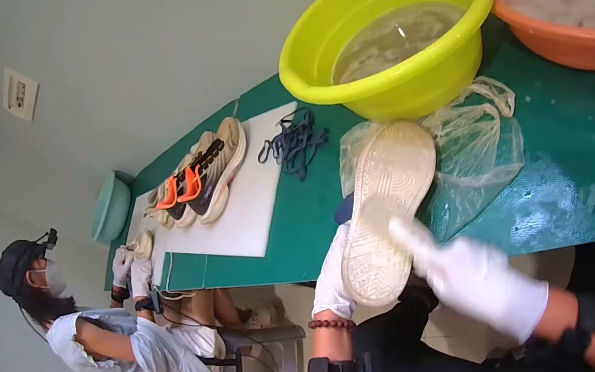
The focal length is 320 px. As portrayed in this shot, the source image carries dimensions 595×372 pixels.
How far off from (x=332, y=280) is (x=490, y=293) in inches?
8.41

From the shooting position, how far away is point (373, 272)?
37.0 centimetres

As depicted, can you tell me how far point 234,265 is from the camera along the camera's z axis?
2.263 feet

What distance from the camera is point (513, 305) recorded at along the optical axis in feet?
0.792

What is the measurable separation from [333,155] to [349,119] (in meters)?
0.077

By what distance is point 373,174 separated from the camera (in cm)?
42.1

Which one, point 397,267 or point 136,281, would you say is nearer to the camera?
point 397,267

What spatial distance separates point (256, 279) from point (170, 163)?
782 millimetres

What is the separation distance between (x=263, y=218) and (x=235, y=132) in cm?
26.1

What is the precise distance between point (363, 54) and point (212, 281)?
60.8 centimetres

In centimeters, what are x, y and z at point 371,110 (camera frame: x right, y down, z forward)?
(12.1, -12.9, 51.8)

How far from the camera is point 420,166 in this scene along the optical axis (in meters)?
0.421

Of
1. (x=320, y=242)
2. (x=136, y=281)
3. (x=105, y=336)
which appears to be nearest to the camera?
(x=320, y=242)

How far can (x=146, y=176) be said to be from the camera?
51.33 inches

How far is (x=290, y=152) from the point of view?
68.1cm

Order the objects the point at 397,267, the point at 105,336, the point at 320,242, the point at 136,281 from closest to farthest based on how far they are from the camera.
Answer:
the point at 397,267, the point at 320,242, the point at 105,336, the point at 136,281

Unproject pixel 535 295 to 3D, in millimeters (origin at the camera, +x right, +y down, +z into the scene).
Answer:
(231, 105, 234)

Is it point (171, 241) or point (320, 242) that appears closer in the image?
point (320, 242)

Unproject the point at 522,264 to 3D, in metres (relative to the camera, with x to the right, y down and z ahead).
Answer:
(0.726, 0.246, 0.825)

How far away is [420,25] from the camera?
0.538 metres

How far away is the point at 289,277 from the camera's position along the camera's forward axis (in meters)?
0.578

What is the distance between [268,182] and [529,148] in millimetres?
516
